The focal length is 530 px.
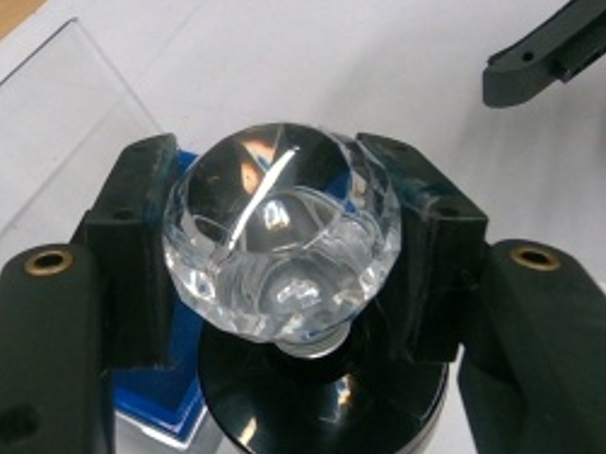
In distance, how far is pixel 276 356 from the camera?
106 mm

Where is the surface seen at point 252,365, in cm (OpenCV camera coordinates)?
(-1.1, 2.8, 10.8)

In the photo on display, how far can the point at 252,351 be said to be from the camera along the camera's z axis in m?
0.11

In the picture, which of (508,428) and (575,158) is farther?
(575,158)

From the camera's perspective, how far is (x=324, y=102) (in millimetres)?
321

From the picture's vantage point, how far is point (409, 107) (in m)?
0.31

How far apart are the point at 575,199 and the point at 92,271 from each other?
0.25 meters

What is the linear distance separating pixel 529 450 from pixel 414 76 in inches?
11.55

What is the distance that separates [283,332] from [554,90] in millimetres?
285

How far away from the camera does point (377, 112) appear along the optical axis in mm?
312

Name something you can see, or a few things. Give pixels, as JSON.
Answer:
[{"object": "faceted clear glass knob", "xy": [281, 233]}]

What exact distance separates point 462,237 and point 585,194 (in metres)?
0.21

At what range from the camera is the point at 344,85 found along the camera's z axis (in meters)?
0.33

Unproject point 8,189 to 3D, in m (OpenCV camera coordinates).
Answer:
(-0.127, -0.016, 0.212)

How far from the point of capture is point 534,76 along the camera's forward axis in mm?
160

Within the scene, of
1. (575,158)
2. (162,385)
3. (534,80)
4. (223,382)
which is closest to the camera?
(223,382)

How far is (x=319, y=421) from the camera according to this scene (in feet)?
0.34

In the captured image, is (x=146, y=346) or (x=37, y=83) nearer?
(x=146, y=346)
